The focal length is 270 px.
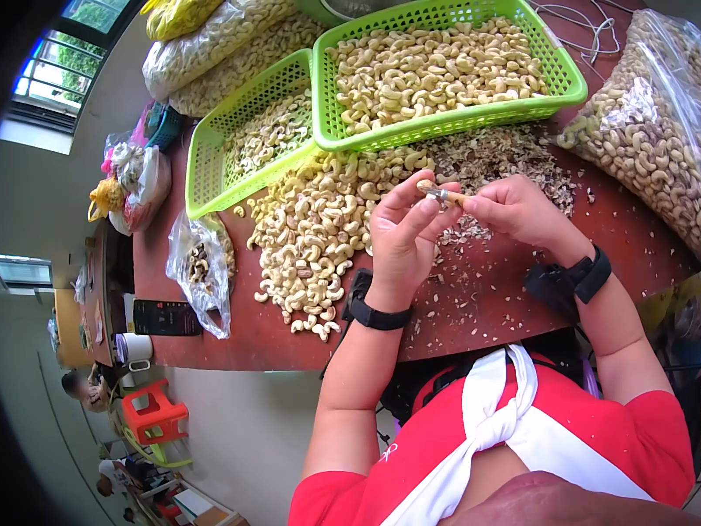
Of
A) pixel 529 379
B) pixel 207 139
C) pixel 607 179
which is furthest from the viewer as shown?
pixel 207 139

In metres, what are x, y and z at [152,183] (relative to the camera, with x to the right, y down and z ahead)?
(-0.535, -0.205, 0.551)

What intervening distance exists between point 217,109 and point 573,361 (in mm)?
816

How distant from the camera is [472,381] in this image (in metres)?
0.253

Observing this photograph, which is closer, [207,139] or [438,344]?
[438,344]

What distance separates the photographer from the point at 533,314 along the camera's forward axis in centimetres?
26.9

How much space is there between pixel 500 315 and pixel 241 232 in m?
0.449

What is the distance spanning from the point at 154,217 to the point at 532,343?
0.971 m

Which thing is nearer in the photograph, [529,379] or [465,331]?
[529,379]

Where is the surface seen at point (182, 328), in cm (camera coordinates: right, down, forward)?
(-36.6, 13.7, 48.5)

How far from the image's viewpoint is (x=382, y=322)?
28.0 cm

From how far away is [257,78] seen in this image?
409 mm

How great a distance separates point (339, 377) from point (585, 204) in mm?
385

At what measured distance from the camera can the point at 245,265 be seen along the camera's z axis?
46.8cm

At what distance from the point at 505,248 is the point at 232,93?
1.826 ft

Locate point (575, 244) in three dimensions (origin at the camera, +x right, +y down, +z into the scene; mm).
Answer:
(202, -18, 182)

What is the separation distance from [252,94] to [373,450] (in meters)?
0.608

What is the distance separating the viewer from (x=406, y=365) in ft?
1.317

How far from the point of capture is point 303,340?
0.403m

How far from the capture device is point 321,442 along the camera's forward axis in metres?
0.250

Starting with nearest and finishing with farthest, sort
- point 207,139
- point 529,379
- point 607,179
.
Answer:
point 529,379, point 607,179, point 207,139

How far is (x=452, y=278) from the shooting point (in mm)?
316
